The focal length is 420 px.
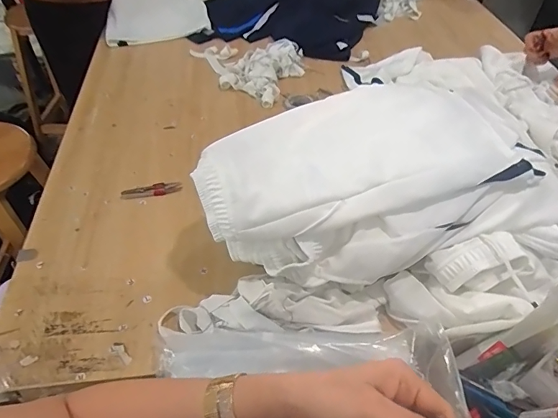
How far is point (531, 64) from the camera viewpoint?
96.0 cm

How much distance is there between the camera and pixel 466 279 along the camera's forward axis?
1.829ft

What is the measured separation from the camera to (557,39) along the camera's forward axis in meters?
0.92

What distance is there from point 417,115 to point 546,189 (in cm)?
22.3

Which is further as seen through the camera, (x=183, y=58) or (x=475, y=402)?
(x=183, y=58)

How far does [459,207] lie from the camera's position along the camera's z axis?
1.839 feet

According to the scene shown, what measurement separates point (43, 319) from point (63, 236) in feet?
0.47

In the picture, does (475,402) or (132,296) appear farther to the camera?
(132,296)

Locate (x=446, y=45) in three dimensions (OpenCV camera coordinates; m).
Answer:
(0.492, -0.479, 1.223)

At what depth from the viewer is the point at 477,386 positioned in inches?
19.62

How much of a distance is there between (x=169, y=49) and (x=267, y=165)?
0.67m

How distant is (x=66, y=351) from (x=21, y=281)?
14.4cm

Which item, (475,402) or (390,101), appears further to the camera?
(390,101)

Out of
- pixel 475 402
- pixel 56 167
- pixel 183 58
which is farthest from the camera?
pixel 183 58

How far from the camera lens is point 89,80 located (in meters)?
0.97

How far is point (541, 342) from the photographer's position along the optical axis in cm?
48.8

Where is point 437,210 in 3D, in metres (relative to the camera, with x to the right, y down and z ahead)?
(0.209, 0.001, 0.551)

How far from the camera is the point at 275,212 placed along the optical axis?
51.9 cm

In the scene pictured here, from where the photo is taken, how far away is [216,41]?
3.599ft

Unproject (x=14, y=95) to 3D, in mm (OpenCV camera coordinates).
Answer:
(-1168, -501, 1846)

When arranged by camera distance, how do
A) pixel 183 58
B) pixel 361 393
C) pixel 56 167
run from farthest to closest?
1. pixel 183 58
2. pixel 56 167
3. pixel 361 393

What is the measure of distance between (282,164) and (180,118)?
1.310ft

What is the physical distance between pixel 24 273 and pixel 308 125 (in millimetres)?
467
